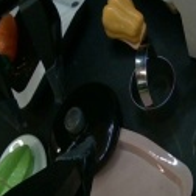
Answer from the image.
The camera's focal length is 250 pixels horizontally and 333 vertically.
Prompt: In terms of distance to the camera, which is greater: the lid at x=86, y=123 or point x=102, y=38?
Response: point x=102, y=38

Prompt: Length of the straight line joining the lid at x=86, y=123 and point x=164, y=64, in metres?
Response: 0.119 metres

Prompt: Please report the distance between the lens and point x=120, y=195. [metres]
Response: 0.296 metres

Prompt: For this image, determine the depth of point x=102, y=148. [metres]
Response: 0.310 metres

